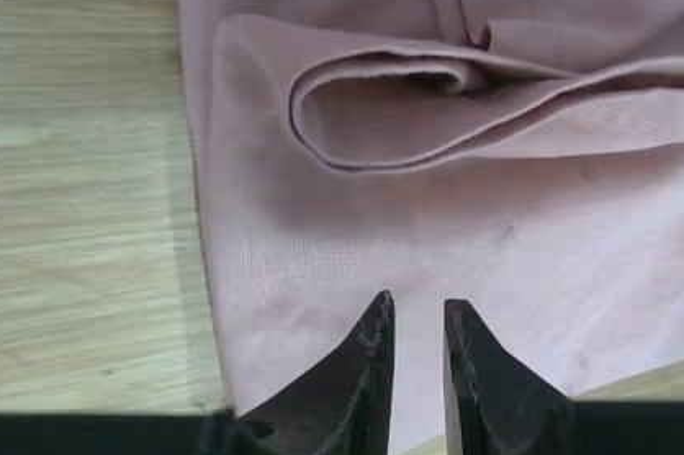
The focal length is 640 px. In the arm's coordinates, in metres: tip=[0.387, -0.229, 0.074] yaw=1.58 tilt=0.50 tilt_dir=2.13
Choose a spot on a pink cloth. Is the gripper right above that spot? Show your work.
Pink cloth: at (527, 74)
Where the gripper would land: (377, 241)
Error right in the image ~ 0.033 m
Error up in the image ~ 0.045 m
Image right, in the arm's axes = (cos(yaw), sin(yaw)) = (cos(1.58), sin(1.58)) = (-0.009, 1.000)
Image up, in the arm's axes = (-sin(yaw), cos(yaw)) = (-1.000, -0.009)
Move = error right * image right + error up * image up = 0.033 * (-0.009, 1.000) + 0.045 * (-1.000, -0.009) = (-0.045, 0.033) m
New position = tip + move = (0.387, -0.229) + (-0.045, 0.033) = (0.342, -0.196) m
Length of the move = sqrt((-0.045)**2 + 0.033**2) = 0.056 m
Lined up (within 0.02 m)? 0.056 >= 0.02, so no
